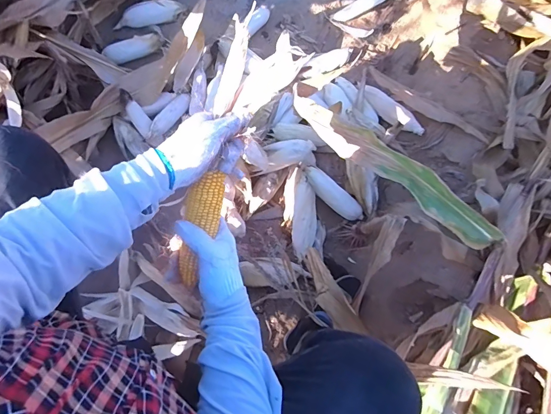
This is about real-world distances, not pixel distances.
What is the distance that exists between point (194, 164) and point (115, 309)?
576 mm

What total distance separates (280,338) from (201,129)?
643mm

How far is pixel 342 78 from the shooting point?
1060mm

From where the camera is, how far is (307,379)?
0.44 m

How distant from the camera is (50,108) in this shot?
86.4cm

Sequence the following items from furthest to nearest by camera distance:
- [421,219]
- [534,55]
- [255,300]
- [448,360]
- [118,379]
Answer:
[534,55], [255,300], [421,219], [448,360], [118,379]

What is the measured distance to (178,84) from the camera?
1.00 metres

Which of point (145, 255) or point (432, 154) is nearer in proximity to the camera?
point (145, 255)

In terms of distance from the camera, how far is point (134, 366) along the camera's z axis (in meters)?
0.35

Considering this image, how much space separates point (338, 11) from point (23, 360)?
128.8 cm

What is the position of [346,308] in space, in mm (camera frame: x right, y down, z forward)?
(142, 207, 741)

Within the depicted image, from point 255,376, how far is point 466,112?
92.0cm

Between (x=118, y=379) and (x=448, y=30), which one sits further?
(x=448, y=30)

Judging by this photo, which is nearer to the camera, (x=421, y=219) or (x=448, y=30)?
(x=421, y=219)

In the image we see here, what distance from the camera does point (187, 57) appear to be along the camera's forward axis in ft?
3.25

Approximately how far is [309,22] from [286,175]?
577 mm

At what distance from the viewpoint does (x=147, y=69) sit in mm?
968

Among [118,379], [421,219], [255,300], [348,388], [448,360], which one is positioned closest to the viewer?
[118,379]

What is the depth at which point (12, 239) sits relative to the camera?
323 millimetres

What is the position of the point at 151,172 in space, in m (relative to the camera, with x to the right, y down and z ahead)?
(-0.148, -0.042, 0.397)

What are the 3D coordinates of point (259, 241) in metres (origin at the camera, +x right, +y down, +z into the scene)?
(-0.047, 0.092, 0.957)

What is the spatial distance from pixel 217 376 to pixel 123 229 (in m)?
0.22

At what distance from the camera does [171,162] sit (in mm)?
407
